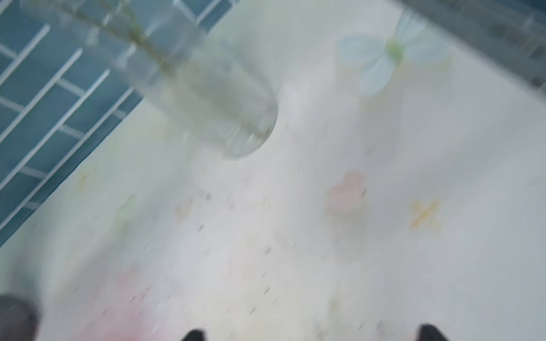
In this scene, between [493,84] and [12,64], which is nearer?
[493,84]

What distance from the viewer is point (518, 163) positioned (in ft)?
0.70

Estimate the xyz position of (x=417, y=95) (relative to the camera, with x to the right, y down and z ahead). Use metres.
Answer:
(0.132, -0.063, 0.271)

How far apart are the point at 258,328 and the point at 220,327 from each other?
0.136 ft

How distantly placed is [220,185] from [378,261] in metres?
0.19

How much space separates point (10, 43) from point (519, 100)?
0.57 m

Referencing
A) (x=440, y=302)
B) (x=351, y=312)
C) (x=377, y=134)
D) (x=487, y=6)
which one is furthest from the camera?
(x=487, y=6)

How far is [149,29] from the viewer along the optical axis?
0.798ft

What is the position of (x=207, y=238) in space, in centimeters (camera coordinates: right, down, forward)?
(-6.6, 6.6, 33.8)

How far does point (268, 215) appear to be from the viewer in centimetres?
30.9

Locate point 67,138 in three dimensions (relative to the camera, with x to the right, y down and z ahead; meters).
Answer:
(-0.331, -0.049, 0.545)

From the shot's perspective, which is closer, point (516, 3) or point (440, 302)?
point (440, 302)

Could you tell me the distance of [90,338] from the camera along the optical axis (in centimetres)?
38.0

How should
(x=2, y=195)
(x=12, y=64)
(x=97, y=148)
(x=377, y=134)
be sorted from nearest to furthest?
(x=377, y=134) < (x=12, y=64) < (x=97, y=148) < (x=2, y=195)

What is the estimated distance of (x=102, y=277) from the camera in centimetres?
40.5

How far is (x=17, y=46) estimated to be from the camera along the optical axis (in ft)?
1.42

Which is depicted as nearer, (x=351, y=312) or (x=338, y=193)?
(x=351, y=312)

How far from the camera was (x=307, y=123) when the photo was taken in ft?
1.06

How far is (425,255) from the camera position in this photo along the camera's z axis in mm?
225

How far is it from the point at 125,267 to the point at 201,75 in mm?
241

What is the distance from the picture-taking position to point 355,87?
0.31 metres

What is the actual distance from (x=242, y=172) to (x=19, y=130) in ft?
1.27

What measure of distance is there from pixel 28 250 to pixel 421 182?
566 millimetres
